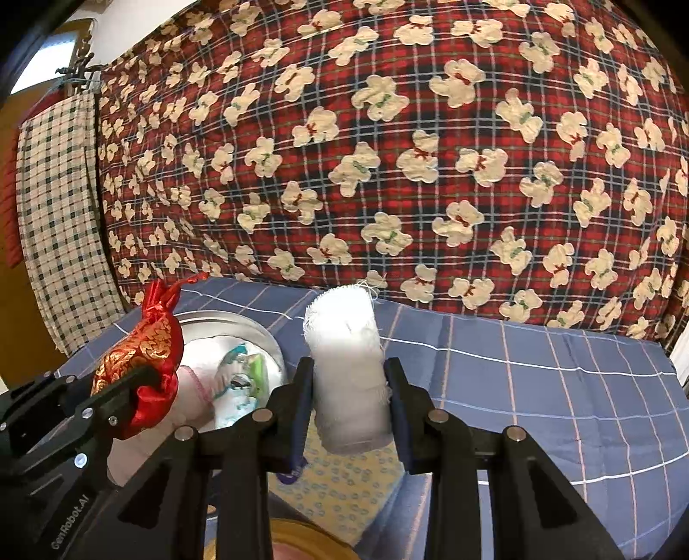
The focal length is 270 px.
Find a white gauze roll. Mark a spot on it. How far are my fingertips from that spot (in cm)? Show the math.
Where the fingertips would meet: at (349, 369), depth ≈ 12.9 cm
White gauze roll: at (347, 371), depth ≈ 10.3 cm
Forward = object depth - fingertip depth = 10.3 - 12.9 = -2.6 cm
Right of the fingertips ≈ -0.1 cm
Down from the fingertips ≈ -0.7 cm
Distance = sqrt(forward^2 + right^2 + down^2) = sqrt((-2.6)^2 + (-0.1)^2 + (-0.7)^2) = 2.7 cm
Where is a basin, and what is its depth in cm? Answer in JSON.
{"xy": [241, 328], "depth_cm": 32.7}
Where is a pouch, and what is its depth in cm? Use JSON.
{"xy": [142, 359], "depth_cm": 10.2}
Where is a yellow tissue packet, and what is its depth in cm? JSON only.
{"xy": [345, 487], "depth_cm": 14.4}
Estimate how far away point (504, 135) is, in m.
0.260
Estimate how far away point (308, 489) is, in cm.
14.4
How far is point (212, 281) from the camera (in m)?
0.566
